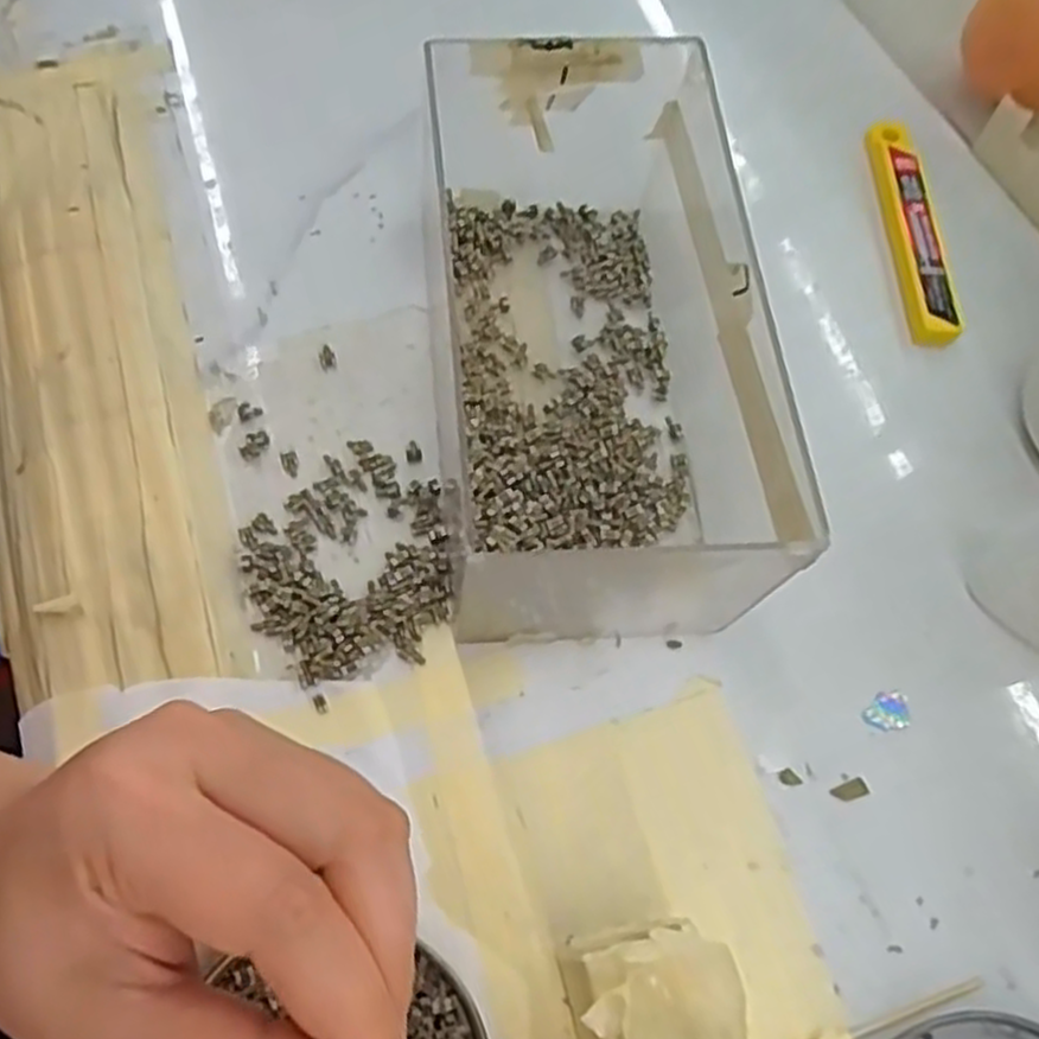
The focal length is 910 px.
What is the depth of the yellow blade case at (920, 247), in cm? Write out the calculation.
Endpoints: (884, 122), (940, 346)
Real size ≈ 8.8 cm
Size in the image = √((940 - 884)² + (346 - 122)²) = 231 px
Depth = focal length · real size / size in the image = 910 · 8.8 / 231 = 34.7 cm
